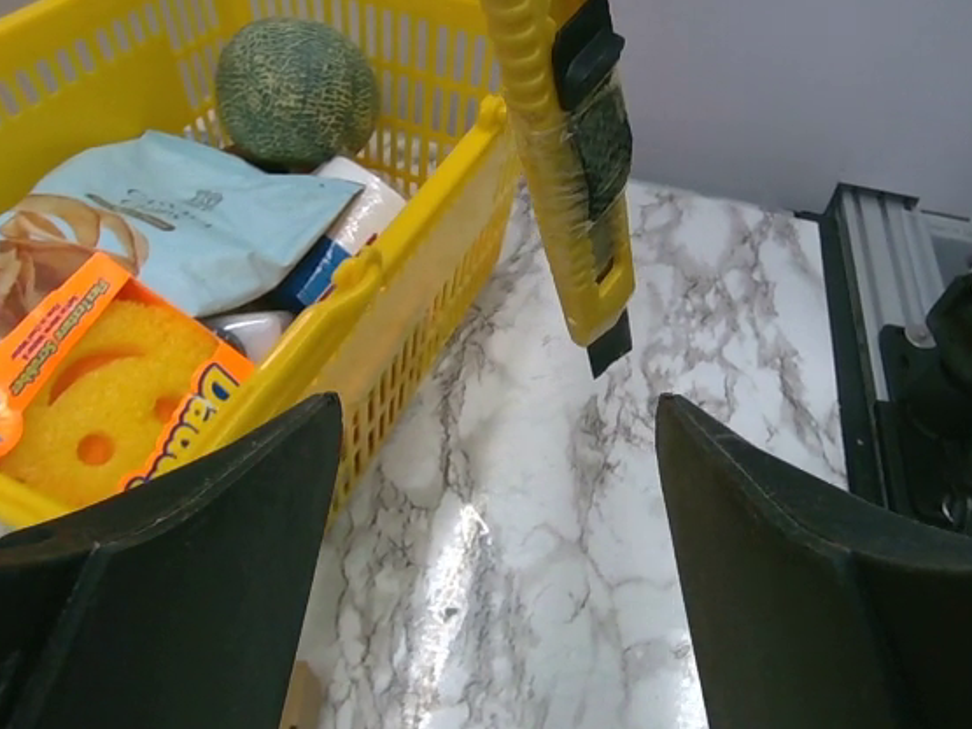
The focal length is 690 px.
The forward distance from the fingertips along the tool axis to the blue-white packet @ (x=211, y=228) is 9.7 inches.
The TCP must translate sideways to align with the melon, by 6.1 inches left.
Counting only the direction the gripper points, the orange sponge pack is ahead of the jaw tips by 3.6 inches.
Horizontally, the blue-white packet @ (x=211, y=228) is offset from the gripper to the left.
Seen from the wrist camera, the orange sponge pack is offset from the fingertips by 7.3 inches left.
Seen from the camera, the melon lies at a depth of 18.9 inches.
